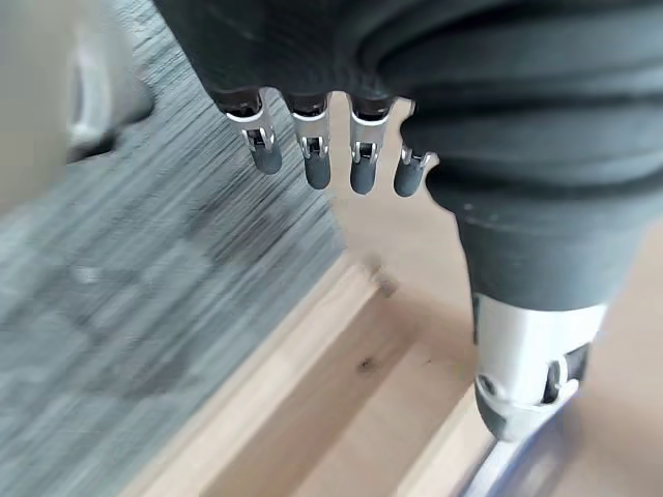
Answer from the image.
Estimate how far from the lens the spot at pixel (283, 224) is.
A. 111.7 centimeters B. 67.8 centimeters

B. 67.8 centimeters

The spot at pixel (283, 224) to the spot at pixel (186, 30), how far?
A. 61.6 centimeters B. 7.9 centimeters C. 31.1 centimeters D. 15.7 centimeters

A. 61.6 centimeters

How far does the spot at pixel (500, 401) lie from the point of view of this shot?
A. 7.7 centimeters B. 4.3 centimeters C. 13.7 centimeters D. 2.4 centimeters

A. 7.7 centimeters

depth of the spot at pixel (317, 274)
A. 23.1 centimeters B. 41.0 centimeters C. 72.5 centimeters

C. 72.5 centimeters

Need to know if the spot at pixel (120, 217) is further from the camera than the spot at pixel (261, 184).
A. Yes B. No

B. No

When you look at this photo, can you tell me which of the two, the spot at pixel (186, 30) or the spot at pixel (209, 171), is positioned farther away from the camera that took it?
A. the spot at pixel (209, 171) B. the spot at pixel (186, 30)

A. the spot at pixel (209, 171)

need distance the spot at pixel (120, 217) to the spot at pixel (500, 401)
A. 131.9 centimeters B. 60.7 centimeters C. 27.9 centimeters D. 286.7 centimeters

B. 60.7 centimeters

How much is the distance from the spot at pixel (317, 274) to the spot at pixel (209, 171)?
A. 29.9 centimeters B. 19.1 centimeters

A. 29.9 centimeters

